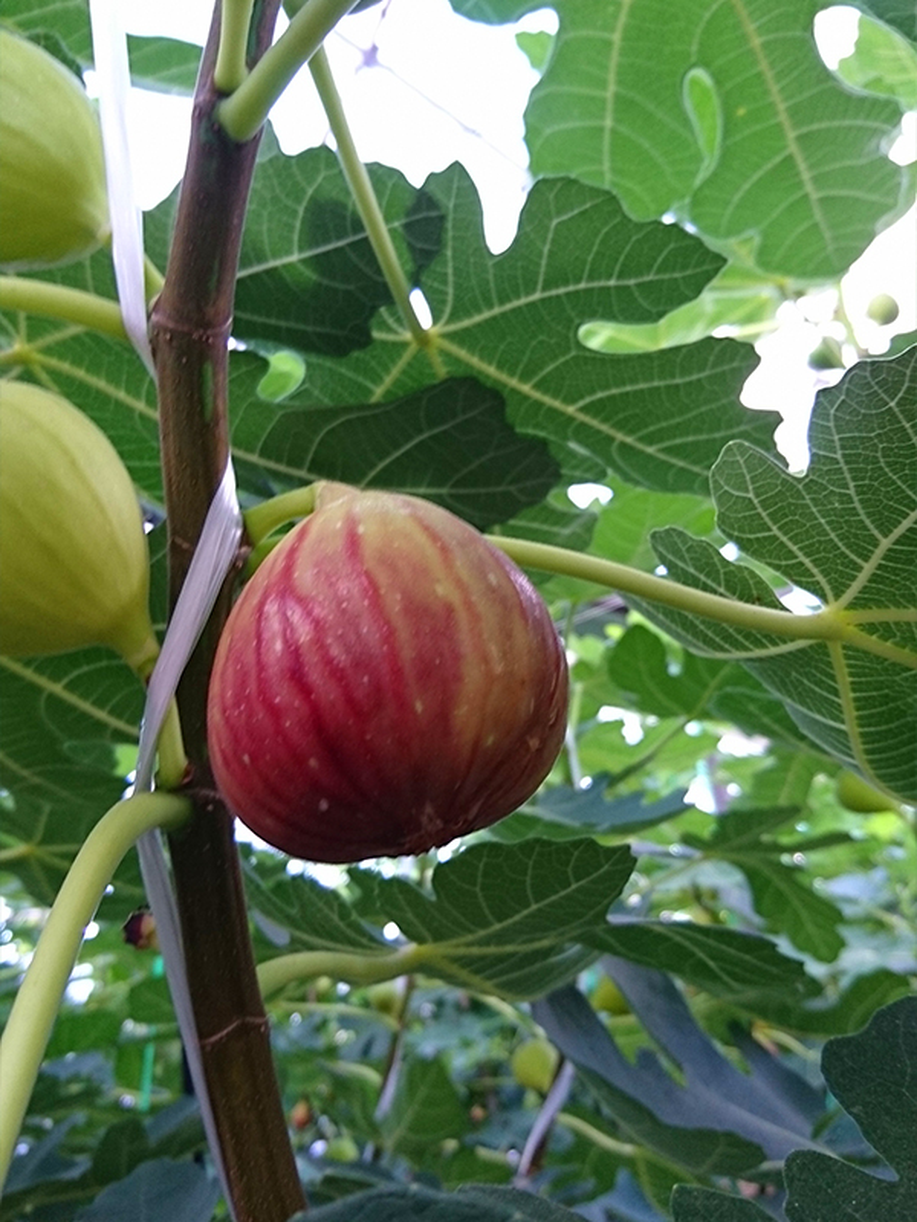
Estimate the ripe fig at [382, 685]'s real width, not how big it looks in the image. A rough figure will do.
0.06 metres wide.
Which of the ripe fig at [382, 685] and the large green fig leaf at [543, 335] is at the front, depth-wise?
It looks like the ripe fig is nearer.
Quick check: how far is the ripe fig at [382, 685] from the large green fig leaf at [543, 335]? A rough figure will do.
roughly 0.17 metres
